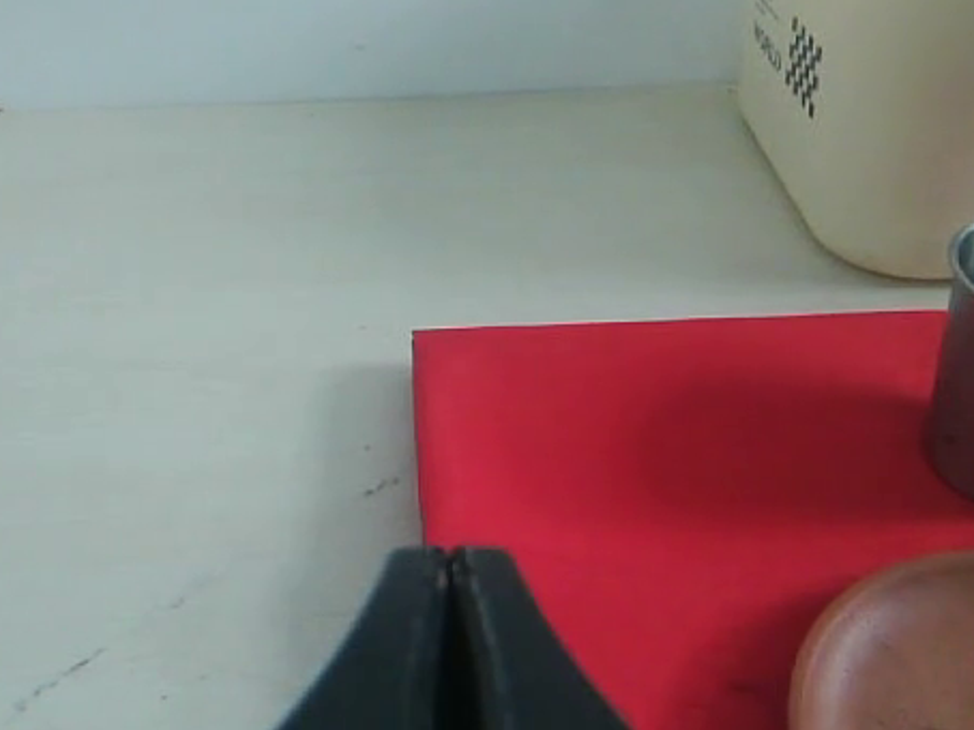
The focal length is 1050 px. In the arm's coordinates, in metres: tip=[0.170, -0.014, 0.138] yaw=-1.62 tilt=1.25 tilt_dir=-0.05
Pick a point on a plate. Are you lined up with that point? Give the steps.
Plate: pixel (966, 685)
Where the gripper would land if it went straight down: below the picture
Gap right in the picture ≈ 0.136 m
Gap up in the picture ≈ 0.092 m
Picture right, in the arm's axes = (cos(yaw), sin(yaw)) = (cos(-1.62), sin(-1.62)) = (-0.049, -0.999)
Picture up, in the arm's axes = (-sin(yaw), cos(yaw)) = (0.999, -0.049)
Move = gap right × picture right + gap up × picture up = 0.136 × (-0.049, -0.999) + 0.092 × (0.999, -0.049) = (0.085, -0.140) m
Target = tip + move = (0.170, -0.014) + (0.085, -0.140) = (0.255, -0.154) m
Distance to move = √(0.085² + (-0.140)²) = 0.164 m
Lined up (within 0.02 m)? 0.164 ≥ 0.02, so no
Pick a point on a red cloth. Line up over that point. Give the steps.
Red cloth: pixel (689, 482)
Where the gripper would land if it went straight down: below the picture
Gap right in the picture ≈ 0.080 m
Gap up in the picture ≈ 0.180 m
Picture right, in the arm's axes = (cos(yaw), sin(yaw)) = (cos(-1.62), sin(-1.62)) = (-0.049, -0.999)
Picture up, in the arm's axes = (-sin(yaw), cos(yaw)) = (0.999, -0.049)
Move = gap right × picture right + gap up × picture up = 0.080 × (-0.049, -0.999) + 0.180 × (0.999, -0.049) = (0.176, -0.089) m
Target = tip + move = (0.170, -0.014) + (0.176, -0.089) = (0.346, -0.103) m
Distance to move = √(0.176² + (-0.089)²) = 0.197 m
Lined up to begin with (within 0.02 m)? 0.197 ≥ 0.02, so no
